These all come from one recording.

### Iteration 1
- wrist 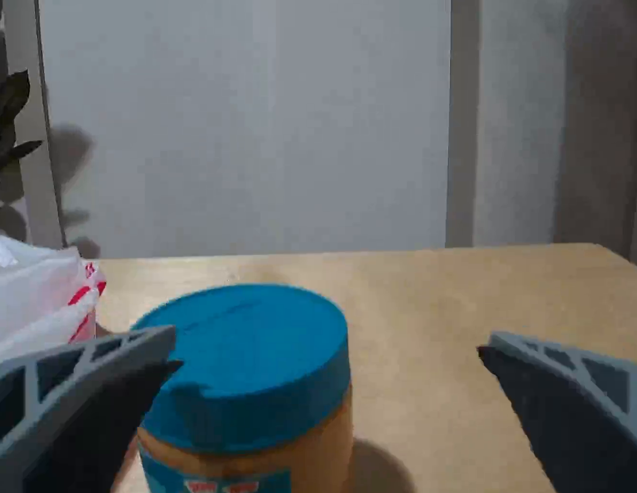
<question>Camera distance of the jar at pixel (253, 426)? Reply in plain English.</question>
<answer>In camera coordinates, the jar at pixel (253, 426) has a depth of 0.13 m.</answer>
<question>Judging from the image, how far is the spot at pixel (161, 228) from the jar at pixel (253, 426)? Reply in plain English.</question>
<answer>The Euclidean distance from the spot at pixel (161, 228) to the jar at pixel (253, 426) measures 1.59 m.</answer>
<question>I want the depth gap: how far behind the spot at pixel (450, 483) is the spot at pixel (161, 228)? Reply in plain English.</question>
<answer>The depth of the spot at pixel (161, 228) exceeds that of the spot at pixel (450, 483) by 1.42 m.</answer>
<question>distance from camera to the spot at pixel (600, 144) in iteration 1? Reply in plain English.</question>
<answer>The camera sees the spot at pixel (600, 144) in iteration 1 at a depth of 1.57 m.</answer>

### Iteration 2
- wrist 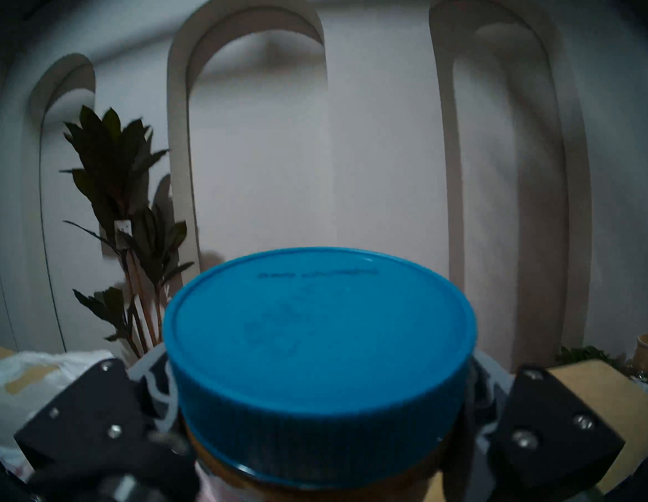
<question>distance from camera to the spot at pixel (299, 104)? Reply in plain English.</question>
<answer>Along the camera's viewing axis, the spot at pixel (299, 104) is 1.36 m out.</answer>
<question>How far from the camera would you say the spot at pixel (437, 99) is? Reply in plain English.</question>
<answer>The scene depth at the spot at pixel (437, 99) is 1.13 m.</answer>
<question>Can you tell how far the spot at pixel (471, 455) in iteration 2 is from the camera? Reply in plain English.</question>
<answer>The camera is separated from the spot at pixel (471, 455) in iteration 2 by 0.05 m.</answer>
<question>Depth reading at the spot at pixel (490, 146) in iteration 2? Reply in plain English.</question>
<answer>The spot at pixel (490, 146) in iteration 2 sits 1.33 m from the camera.</answer>

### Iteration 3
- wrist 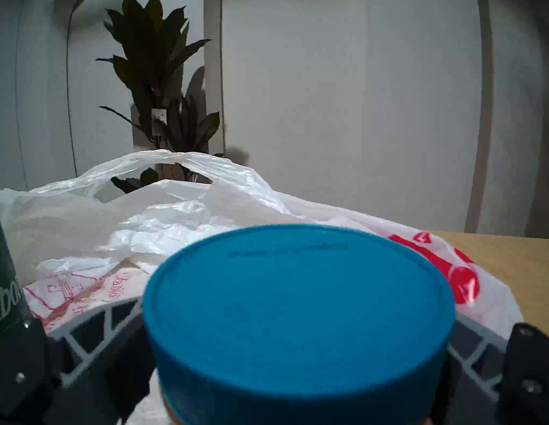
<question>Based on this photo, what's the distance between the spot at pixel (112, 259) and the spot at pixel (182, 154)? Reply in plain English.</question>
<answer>The distance from the spot at pixel (112, 259) to the spot at pixel (182, 154) is 0.12 m.</answer>
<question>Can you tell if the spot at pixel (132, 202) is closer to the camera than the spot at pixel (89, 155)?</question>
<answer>yep</answer>
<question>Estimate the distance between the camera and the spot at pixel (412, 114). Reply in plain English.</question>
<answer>Seen from the camera, the spot at pixel (412, 114) lies at a depth of 1.11 m.</answer>
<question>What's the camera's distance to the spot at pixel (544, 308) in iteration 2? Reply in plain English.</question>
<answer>The distance between the camera and the spot at pixel (544, 308) in iteration 2 comes out to 1.39 m.</answer>
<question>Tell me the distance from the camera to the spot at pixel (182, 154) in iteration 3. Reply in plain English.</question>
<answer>As far as I can tell, the spot at pixel (182, 154) in iteration 3 is 0.26 m from the camera.</answer>
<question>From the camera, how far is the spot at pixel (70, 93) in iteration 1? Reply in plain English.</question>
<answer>Looking through the camera, the spot at pixel (70, 93) in iteration 1 is about 1.48 m away.</answer>
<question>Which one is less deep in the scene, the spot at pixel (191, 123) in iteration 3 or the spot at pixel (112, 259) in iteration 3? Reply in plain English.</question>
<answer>Out of the spot at pixel (191, 123) in iteration 3 and the spot at pixel (112, 259) in iteration 3, closest to the camera is the spot at pixel (112, 259) in iteration 3.</answer>
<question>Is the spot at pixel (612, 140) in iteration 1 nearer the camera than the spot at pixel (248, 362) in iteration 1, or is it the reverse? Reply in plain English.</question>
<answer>Of the spot at pixel (248, 362) in iteration 1 and the spot at pixel (612, 140) in iteration 1, the one nearer the lens is the spot at pixel (248, 362) in iteration 1.</answer>
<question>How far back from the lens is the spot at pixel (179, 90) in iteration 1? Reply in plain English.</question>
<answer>From the lens, the spot at pixel (179, 90) in iteration 1 is about 1.48 m away.</answer>
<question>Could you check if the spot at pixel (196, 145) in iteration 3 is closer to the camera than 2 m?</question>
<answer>yep</answer>
